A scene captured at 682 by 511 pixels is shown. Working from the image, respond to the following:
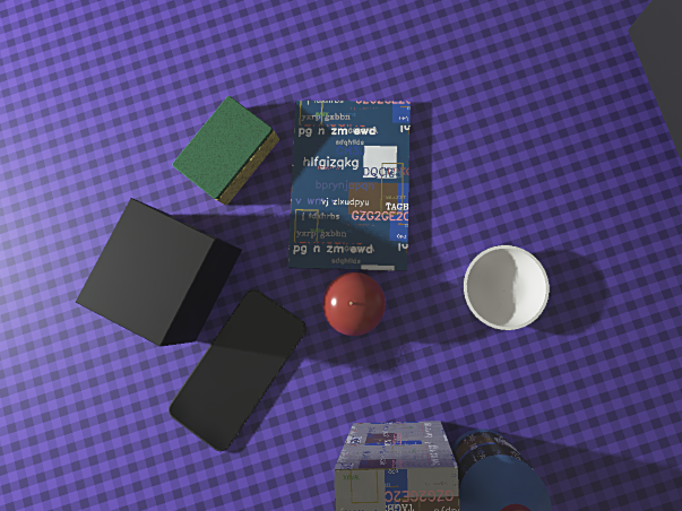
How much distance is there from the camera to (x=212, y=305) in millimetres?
623

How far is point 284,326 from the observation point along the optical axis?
24.12 inches

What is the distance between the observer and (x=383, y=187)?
61.4 cm

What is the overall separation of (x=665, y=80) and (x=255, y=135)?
0.41 metres

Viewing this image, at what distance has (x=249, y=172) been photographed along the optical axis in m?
0.63

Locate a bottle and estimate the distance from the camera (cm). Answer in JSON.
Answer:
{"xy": [500, 494], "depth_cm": 43.9}

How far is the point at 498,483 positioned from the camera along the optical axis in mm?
448

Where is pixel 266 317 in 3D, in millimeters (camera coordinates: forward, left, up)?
(615, 76, -62)

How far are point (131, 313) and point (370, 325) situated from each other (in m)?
0.21

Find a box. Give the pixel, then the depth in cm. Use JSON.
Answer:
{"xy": [396, 477], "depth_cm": 42.3}

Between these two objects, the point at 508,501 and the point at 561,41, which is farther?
the point at 561,41

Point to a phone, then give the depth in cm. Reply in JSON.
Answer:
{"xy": [236, 370], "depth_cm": 61.3}

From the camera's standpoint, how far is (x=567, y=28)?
62.2cm

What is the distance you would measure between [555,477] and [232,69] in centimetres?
53.3

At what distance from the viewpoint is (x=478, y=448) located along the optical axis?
519 mm

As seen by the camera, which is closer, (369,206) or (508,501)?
(508,501)

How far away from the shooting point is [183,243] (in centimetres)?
54.2

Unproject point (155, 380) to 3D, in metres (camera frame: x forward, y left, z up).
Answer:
(0.628, 0.190, -0.127)

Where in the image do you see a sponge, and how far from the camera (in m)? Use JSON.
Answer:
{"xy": [226, 150], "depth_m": 0.604}

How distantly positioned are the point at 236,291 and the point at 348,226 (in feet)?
0.44
